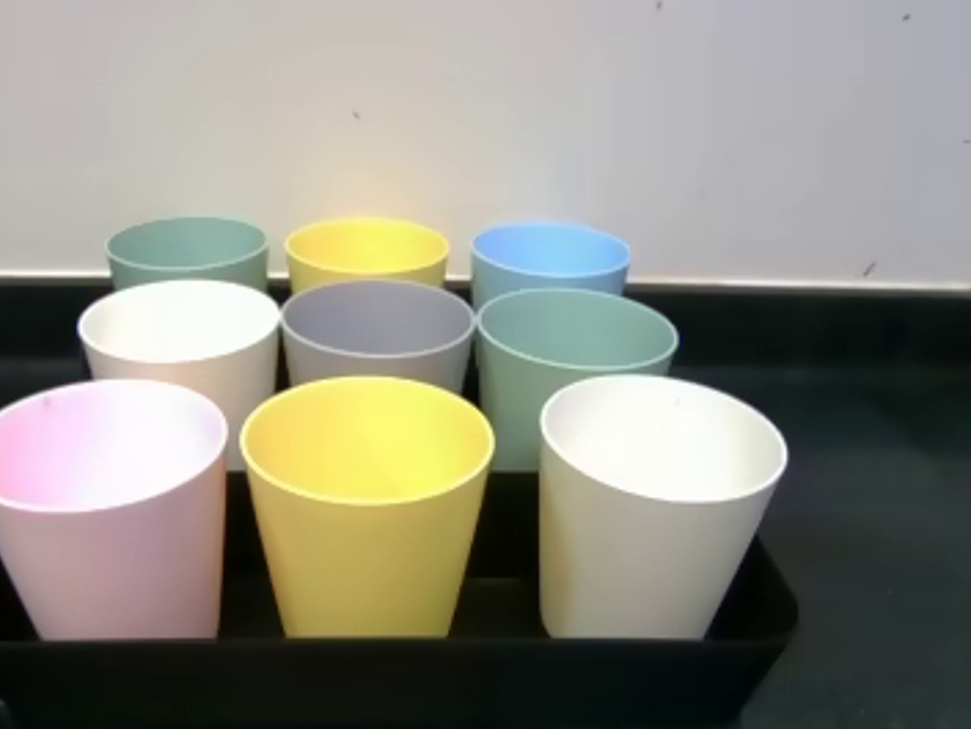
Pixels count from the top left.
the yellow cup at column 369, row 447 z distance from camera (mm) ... 294
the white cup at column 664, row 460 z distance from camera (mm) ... 294
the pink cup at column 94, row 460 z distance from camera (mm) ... 281
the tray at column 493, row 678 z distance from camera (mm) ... 265
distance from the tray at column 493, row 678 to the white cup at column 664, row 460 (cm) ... 9
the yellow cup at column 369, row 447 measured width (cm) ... 6
